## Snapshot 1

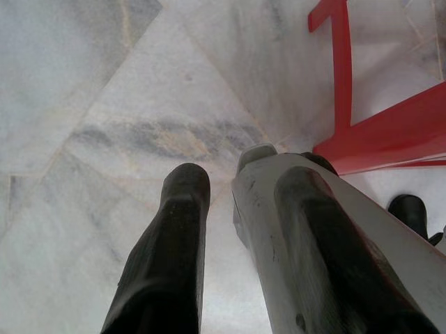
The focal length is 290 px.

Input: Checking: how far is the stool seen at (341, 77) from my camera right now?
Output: 41.6 centimeters
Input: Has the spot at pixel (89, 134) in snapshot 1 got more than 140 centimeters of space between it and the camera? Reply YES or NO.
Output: NO
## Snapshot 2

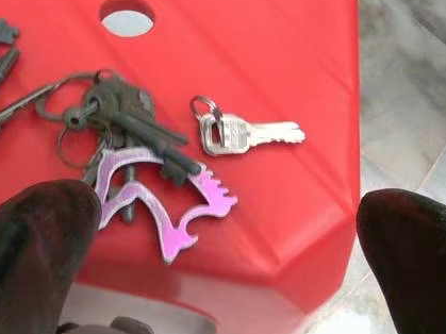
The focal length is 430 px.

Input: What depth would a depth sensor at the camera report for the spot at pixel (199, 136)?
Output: 18.9 centimeters
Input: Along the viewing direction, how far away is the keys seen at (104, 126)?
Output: 17.7 centimeters
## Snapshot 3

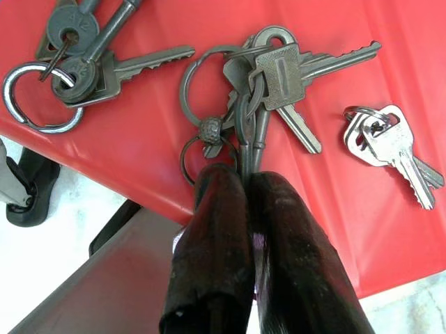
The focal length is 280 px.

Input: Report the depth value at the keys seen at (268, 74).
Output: 9.9 centimeters
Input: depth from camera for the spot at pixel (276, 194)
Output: 7.3 centimeters
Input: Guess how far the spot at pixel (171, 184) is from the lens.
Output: 11.1 centimeters
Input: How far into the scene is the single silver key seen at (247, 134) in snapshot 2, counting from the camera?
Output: 18.8 centimeters
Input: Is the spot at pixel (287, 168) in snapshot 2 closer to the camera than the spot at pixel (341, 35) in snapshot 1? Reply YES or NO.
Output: YES
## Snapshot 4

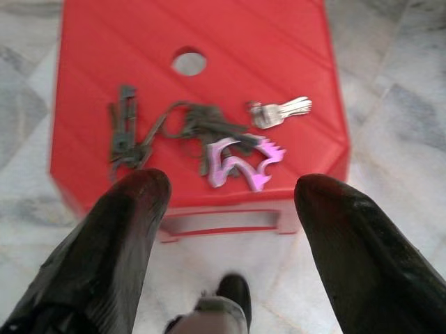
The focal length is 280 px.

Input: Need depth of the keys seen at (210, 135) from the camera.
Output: 22.3 centimeters
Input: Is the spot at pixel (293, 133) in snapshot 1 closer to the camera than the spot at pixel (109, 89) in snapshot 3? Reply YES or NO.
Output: NO
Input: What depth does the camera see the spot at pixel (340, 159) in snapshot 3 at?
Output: 11.9 centimeters
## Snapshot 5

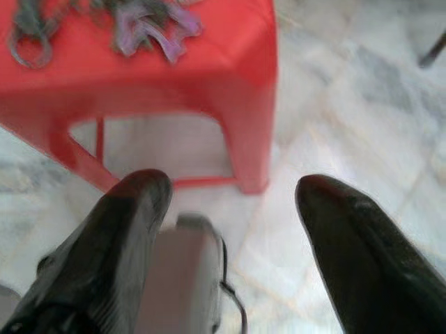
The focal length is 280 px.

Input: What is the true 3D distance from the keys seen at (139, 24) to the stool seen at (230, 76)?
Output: 6.8 centimeters
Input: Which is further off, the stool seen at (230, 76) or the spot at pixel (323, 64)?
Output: the spot at pixel (323, 64)
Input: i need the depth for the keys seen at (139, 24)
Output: 18.1 centimeters
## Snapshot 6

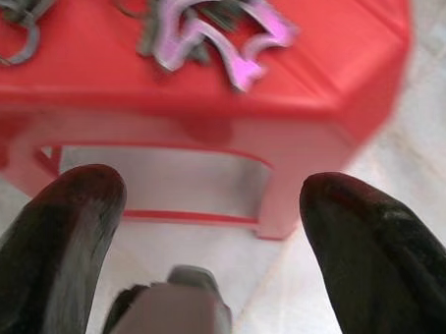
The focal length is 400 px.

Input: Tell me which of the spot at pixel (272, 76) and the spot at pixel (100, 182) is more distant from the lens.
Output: the spot at pixel (272, 76)
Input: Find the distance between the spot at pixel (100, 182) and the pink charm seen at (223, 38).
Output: 9.4 centimeters
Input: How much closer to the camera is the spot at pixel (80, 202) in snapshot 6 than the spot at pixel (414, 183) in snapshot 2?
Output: 59.0 centimeters
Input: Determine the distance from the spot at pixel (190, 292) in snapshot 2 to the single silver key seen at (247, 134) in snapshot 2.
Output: 7.3 centimeters
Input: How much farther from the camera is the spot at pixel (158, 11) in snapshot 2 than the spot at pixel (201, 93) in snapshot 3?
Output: 11.9 centimeters
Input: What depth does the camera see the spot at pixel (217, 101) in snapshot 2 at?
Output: 20.1 centimeters
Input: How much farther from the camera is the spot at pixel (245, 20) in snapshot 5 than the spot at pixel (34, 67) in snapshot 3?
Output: 10.3 centimeters
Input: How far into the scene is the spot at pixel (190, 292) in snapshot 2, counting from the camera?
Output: 18.3 centimeters
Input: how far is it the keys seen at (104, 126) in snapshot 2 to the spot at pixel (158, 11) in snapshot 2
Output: 8.3 centimeters
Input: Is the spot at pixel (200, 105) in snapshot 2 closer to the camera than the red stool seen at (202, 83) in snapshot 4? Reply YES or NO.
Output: YES
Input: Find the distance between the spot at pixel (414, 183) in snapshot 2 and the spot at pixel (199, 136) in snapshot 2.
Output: 57.0 centimeters
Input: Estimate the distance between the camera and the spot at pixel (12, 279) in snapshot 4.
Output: 63.3 centimeters
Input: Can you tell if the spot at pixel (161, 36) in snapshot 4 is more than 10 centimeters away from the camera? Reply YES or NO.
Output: YES
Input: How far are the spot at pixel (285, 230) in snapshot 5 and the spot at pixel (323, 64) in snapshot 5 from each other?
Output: 39.2 centimeters
